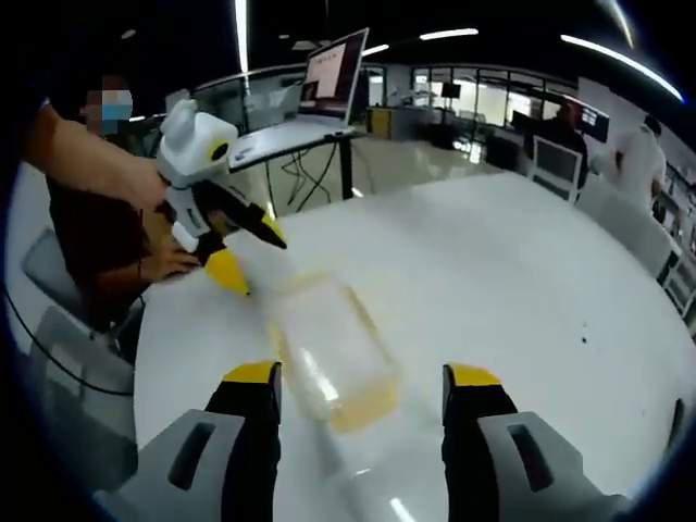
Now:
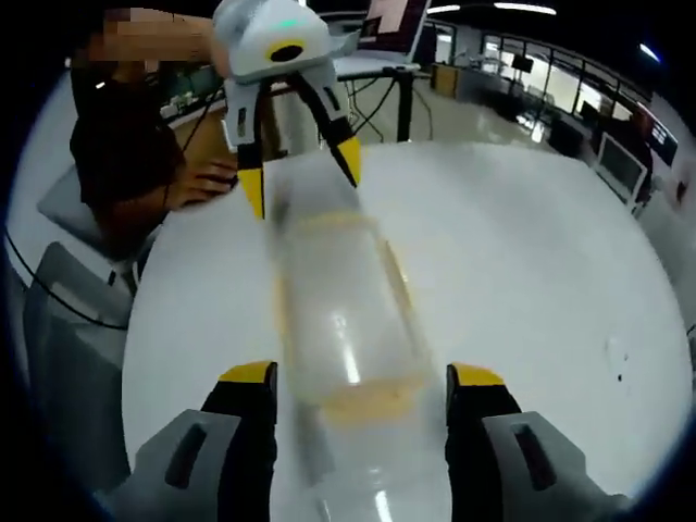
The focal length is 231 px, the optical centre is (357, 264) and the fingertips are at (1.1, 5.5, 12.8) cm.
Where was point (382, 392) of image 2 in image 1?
[370, 398]
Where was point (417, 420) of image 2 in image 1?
[405, 420]
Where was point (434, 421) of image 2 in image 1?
[421, 420]
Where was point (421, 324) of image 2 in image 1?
[386, 339]
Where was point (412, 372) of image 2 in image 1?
[390, 378]
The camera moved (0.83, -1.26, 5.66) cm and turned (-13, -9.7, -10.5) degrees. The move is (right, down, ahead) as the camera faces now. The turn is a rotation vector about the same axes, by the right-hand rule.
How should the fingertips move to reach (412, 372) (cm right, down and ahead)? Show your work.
Match in image 1: (390, 378)
Lens distortion: small
Without the rotation = (390, 378) rotated by (13, 9.7, 10.5) degrees = (411, 328)
Disparity in y = 328 - 372 = -44 px
Pixels from centre = 328 - 264 = 64 px
Depth = (focal length × move down - pixels from centre × move ahead) / disparity = (231 × (-1.26) - 64 × 5.66) / (-44) = (-291.06 - 362.24) / (-44) = -653.3 / (-44) = 14.8 cm
Right of the camera ≈ 3.9 cm
Down from the camera ≈ 7.7 cm
From the fingertips = (right, down, depth) - fingertips = (3.9, 7.7, 14.8) - (1.1, 5.5, 12.8) = (2.8, 2.2, 2.0) cm
Is that point where the fingertips would close? no
